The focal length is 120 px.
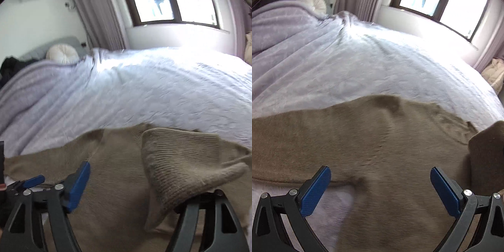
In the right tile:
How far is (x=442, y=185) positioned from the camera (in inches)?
2.97

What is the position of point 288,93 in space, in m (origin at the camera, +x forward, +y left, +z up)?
(0.196, 0.189, 0.071)

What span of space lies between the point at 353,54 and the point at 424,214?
1.523 feet

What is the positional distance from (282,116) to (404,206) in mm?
228

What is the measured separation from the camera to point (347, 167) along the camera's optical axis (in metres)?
0.134

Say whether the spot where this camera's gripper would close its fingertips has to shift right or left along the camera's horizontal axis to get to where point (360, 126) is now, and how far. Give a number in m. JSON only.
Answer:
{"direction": "left", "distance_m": 0.026}

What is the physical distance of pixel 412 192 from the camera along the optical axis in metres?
0.131

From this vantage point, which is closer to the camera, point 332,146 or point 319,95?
point 332,146

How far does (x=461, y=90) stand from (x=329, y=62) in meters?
0.489

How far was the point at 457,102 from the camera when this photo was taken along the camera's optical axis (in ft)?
1.003

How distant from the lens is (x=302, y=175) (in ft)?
0.376

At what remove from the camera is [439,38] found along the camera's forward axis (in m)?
1.175

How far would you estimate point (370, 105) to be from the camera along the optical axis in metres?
0.198

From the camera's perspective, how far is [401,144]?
16.5 centimetres

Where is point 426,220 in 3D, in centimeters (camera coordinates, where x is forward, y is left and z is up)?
(11.1, -6.3, -12.2)

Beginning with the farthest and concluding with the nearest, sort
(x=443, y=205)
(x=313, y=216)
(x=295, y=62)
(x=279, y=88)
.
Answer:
(x=295, y=62), (x=279, y=88), (x=443, y=205), (x=313, y=216)

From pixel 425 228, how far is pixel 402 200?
0.180 feet

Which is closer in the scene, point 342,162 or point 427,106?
point 342,162

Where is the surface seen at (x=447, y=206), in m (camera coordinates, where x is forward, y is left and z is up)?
(0.062, -0.051, -0.058)

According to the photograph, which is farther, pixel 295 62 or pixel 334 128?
pixel 295 62

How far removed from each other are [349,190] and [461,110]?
34.2 cm

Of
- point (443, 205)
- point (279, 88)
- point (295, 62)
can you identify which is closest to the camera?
point (443, 205)

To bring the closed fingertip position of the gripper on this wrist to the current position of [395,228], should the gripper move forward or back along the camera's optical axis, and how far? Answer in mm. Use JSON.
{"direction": "back", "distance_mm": 27}

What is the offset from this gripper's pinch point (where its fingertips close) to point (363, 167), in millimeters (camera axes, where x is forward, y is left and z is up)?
(9, 19, -7)

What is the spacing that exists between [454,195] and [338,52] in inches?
18.79

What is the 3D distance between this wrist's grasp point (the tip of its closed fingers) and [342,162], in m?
0.046
